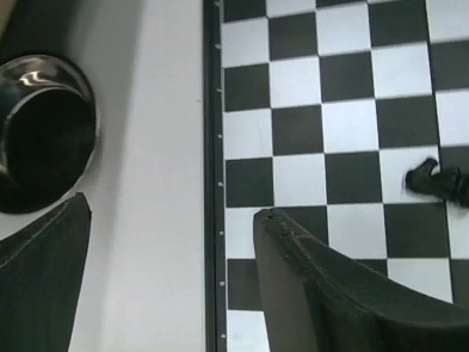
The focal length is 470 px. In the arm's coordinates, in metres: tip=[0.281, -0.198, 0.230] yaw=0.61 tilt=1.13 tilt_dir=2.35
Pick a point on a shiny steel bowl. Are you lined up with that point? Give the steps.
Shiny steel bowl: pixel (30, 134)
Going straight down, the gripper lands at: (273, 246)
Error right in the picture ≈ -0.213 m
Error up in the picture ≈ 0.104 m
Picture right, in the arm's axes = (cos(yaw), sin(yaw)) = (cos(0.61), sin(0.61)) = (0.820, 0.573)
Picture up, in the arm's axes = (-sin(yaw), cos(yaw)) = (-0.573, 0.820)
Move = error right × picture right + error up × picture up = -0.213 × (0.820, 0.573) + 0.104 × (-0.573, 0.820) = (-0.234, -0.037) m
Goal = tip + move = (0.281, -0.198) + (-0.234, -0.037) = (0.047, -0.235) m
Distance to move = √((-0.234)² + (-0.037)²) = 0.237 m
Lined up (within 0.02 m)? 0.237 ≥ 0.02, so no
